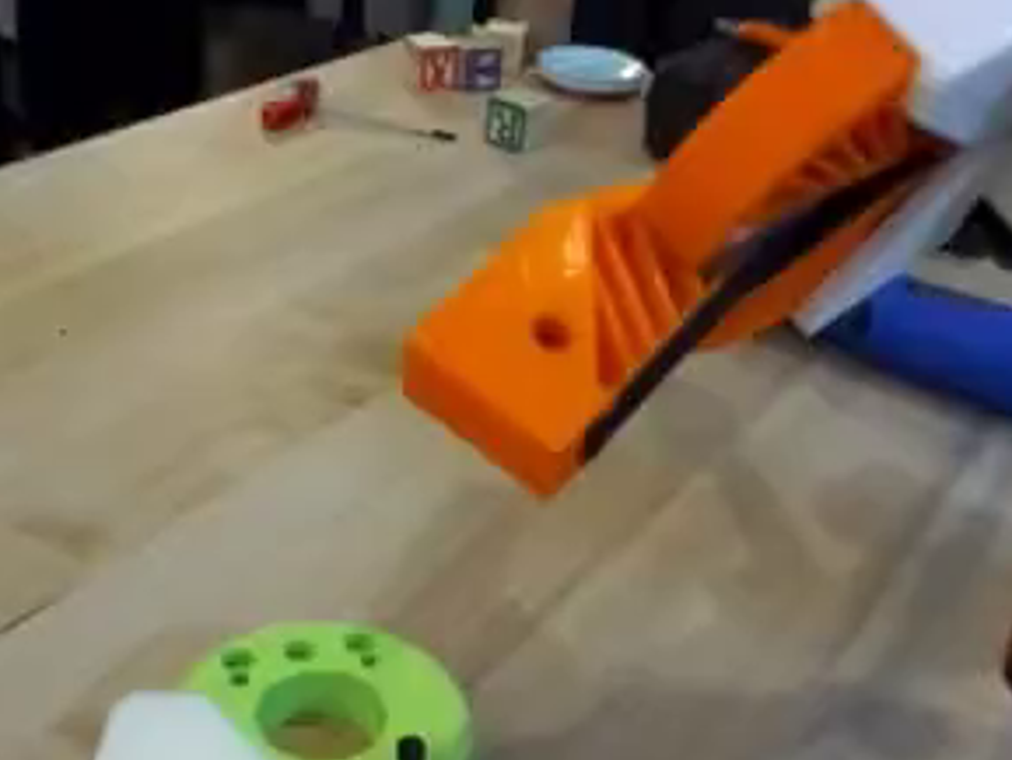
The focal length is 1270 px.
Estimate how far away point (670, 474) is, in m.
0.535
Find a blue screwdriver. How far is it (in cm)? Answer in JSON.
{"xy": [961, 344], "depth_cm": 58.1}
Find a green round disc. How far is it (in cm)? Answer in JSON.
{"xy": [330, 691], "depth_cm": 39.4}
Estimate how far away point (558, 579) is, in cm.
47.1
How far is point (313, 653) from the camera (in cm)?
40.1
